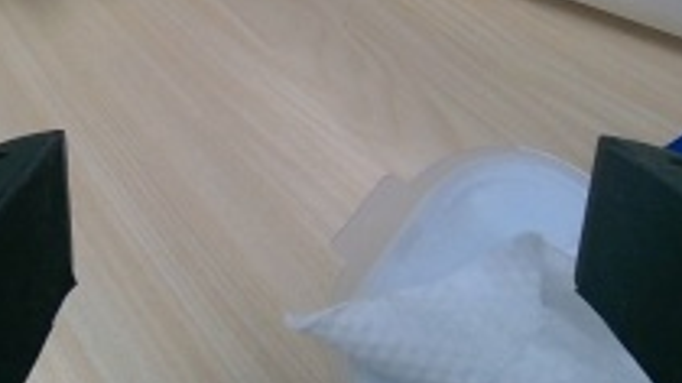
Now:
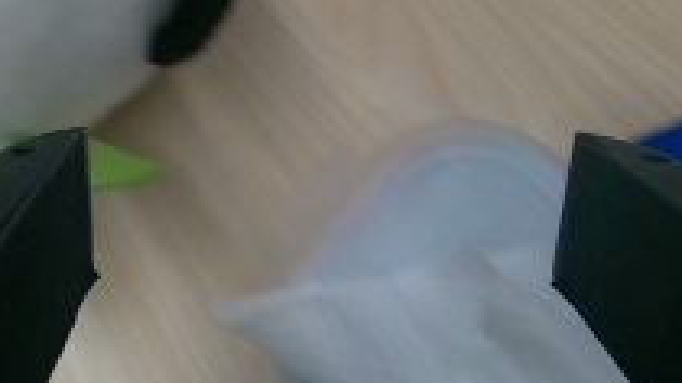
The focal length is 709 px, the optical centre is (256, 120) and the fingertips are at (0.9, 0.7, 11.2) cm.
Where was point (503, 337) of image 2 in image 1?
[564, 309]
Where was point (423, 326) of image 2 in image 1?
[486, 313]
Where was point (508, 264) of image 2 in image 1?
[551, 255]
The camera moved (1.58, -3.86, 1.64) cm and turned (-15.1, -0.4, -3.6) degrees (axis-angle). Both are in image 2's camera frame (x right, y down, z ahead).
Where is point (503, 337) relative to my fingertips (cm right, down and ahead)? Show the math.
In image 1: (564, 309)
Lens distortion: small
Corrected for the turn = (564, 309) rotated by (15.1, 0.4, 3.6) degrees = (552, 136)
Disparity in y = 136 − 337 = -201 px
Pixels from centre = 136 − 120 = 16 px
Depth = (focal length × move down − pixels from centre × move ahead) / disparity = (709 × (-3.86) − 16 × 1.64) / (-201) = (-2736.74 − 26.24) / (-201) = -2762.98 / (-201) = 13.7 cm
Right of the camera = (x − centre x) × depth / focal length = (503 − 256) × 13.7 / 709 = 4.8 cm
Down from the camera = (y − centre y) × depth / focal length = (337 − 120) × 13.7 / 709 = 4.2 cm
Offset = (right, down, depth) − fingertips = (4.8, 4.2, 13.7) − (0.9, 0.7, 11.2) = (3.9, 3.5, 2.5) cm
Between the fingers? no
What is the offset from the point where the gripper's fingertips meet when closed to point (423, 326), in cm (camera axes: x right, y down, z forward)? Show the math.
In image 1: (486, 313)
Lens distortion: small
Corrected for the turn = (486, 313) rotated by (15.1, 0.4, 3.6) degrees = (476, 135)
Disparity in y = 135 − 326 = -191 px
Pixels from centre = 135 − 120 = 15 px
Depth = (focal length × move down − pixels from centre × move ahead) / disparity = (709 × (-3.86) − 15 × 1.64) / (-191) = (-2736.74 − 24.6) / (-191) = -2761.34 / (-191) = 14.5 cm
Right of the camera = (x − centre x) × depth / focal length = (423 − 256) × 14.5 / 709 = 3.4 cm
Down from the camera = (y − centre y) × depth / focal length = (326 − 120) × 14.5 / 709 = 4.2 cm
Offset = (right, down, depth) − fingertips = (3.4, 4.2, 14.5) − (0.9, 0.7, 11.2) = (2.5, 3.5, 3.3) cm
Between the fingers? no
